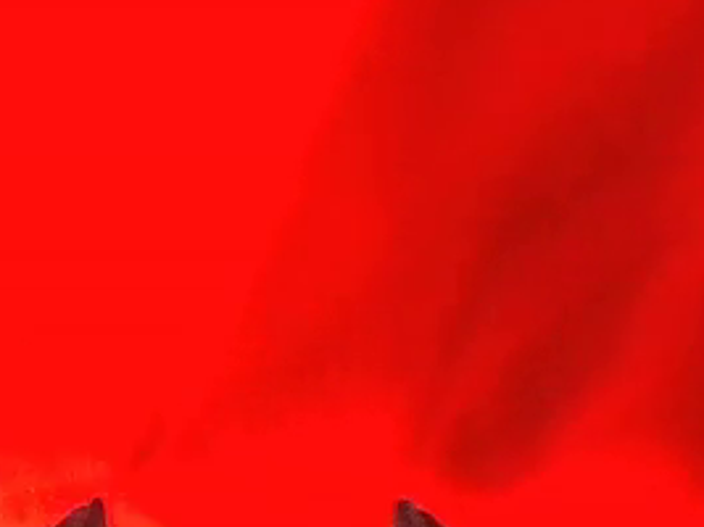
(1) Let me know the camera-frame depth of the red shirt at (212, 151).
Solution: 136 millimeters
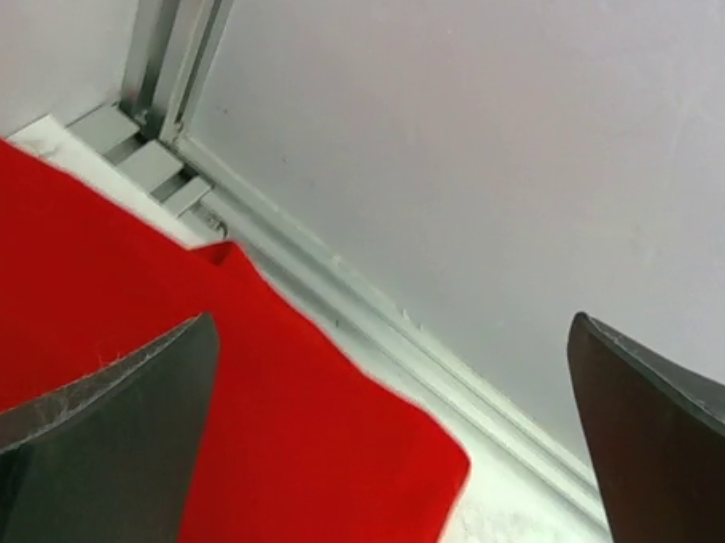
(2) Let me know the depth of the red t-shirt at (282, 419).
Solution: 263 millimeters
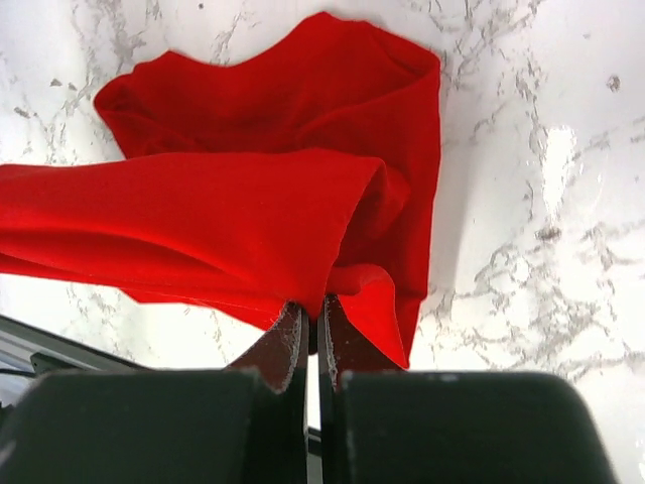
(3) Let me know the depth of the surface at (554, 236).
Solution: 229 millimeters
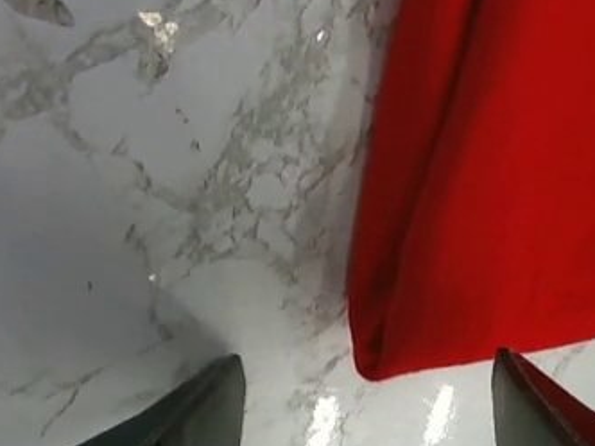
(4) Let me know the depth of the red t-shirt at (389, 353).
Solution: 148 millimeters
